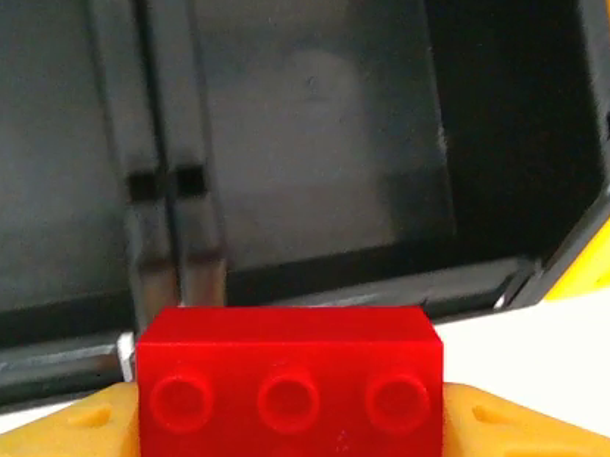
Please tell me the depth of the surface at (x=30, y=212) as seen from the camera. [inches] Tell me briefly.
Answer: About 7.2 inches.
what depth is the surface at (x=341, y=43) at
[inches] Tell me briefly.
Answer: About 8.2 inches.
How far does the camera sit from the surface at (x=183, y=257) in inches? Tell me briefly.
Answer: Its depth is about 4.9 inches.
Give me the depth of the surface at (x=329, y=343). [inches] Tell me briefly.
Answer: Roughly 3.3 inches.
Depth reading at the surface at (x=443, y=184) in inches? Tell me briefly.
Answer: Approximately 8.7 inches.
Which is the closer of the two, the surface at (x=313, y=0) or the surface at (x=274, y=428)? Tell me briefly.
Answer: The surface at (x=274, y=428), I think.
